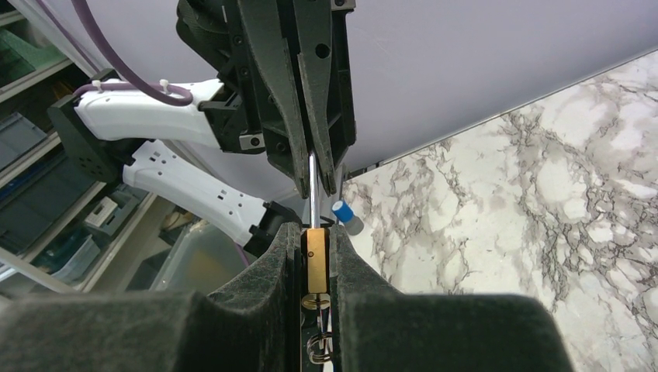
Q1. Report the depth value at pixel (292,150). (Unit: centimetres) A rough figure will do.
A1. Around 16 centimetres.

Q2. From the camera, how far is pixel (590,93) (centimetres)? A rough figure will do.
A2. Around 52 centimetres.

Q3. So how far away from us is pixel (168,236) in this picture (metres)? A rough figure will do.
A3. Around 2.67 metres.

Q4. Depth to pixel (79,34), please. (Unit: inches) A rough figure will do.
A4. Around 24 inches.

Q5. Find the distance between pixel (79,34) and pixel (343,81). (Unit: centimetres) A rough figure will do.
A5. Around 65 centimetres.

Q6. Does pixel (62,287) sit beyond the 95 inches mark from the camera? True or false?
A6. False.

